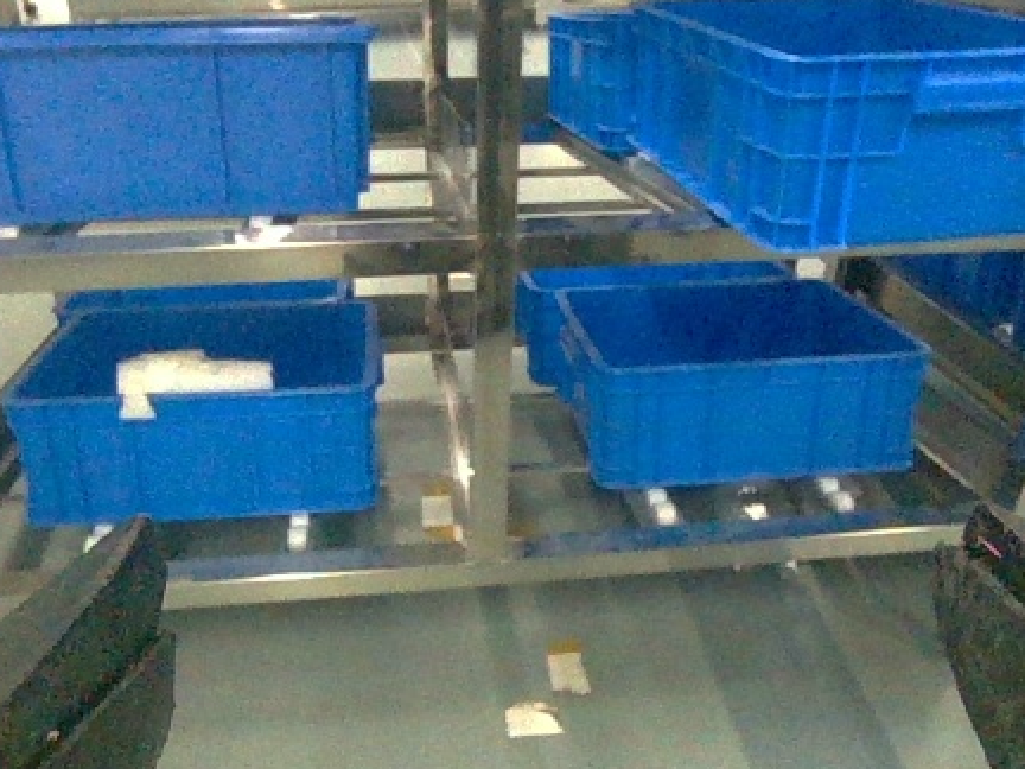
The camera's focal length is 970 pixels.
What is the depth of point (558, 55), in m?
1.465
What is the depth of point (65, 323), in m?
1.325
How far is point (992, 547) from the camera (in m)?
0.093
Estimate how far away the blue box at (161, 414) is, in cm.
109.0
